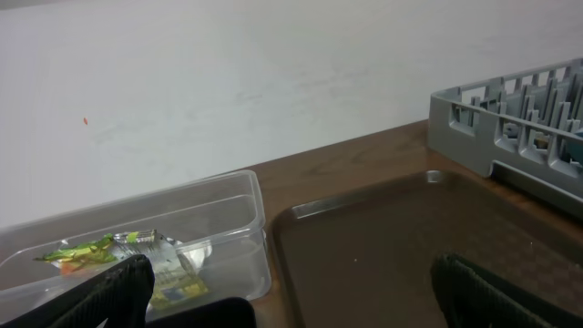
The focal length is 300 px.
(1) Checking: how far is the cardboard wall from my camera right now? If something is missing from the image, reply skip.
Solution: skip
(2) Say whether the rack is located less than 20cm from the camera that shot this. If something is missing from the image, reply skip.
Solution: no
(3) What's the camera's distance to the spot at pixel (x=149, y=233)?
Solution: approximately 24.8cm
